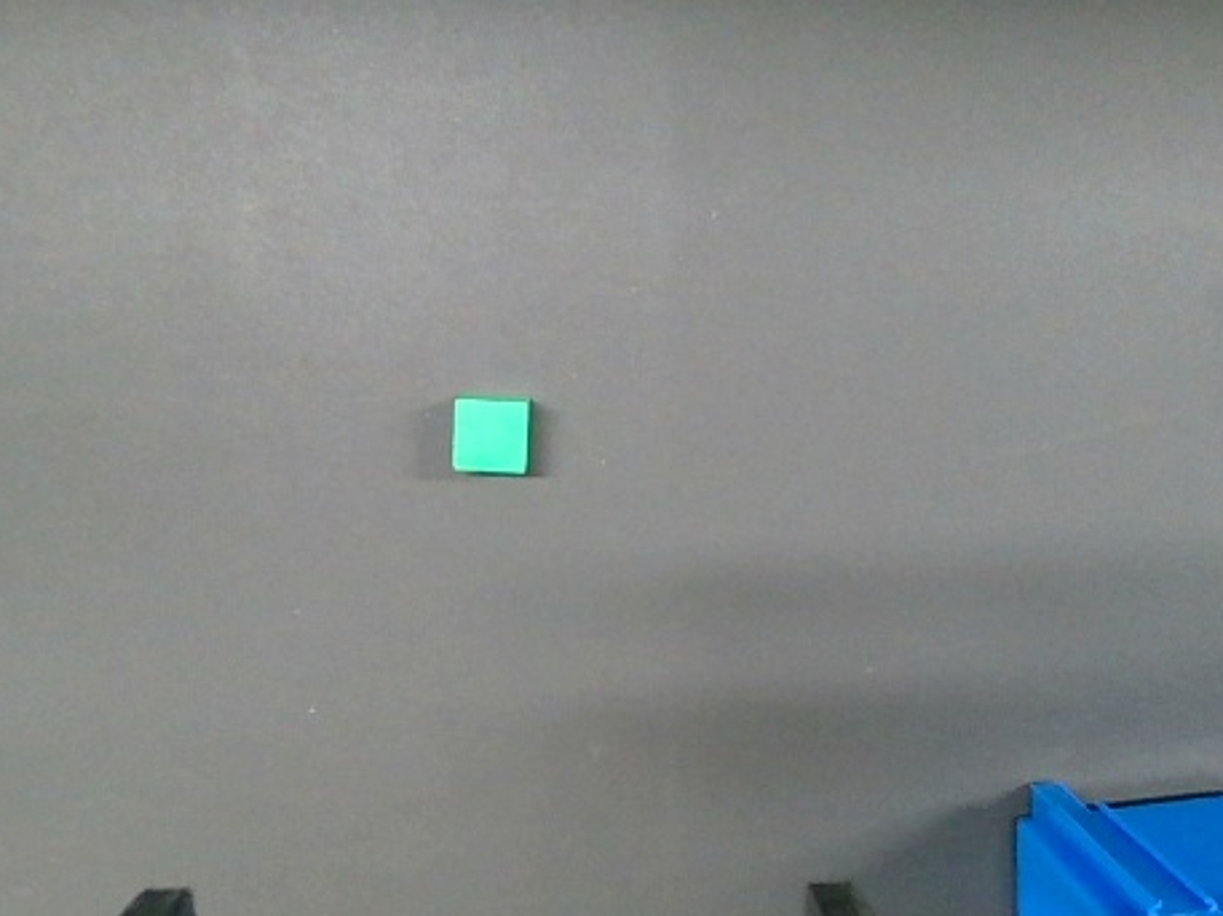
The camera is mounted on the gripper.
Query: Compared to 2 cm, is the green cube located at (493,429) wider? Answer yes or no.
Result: yes
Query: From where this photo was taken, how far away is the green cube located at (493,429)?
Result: That's 53.0 cm.
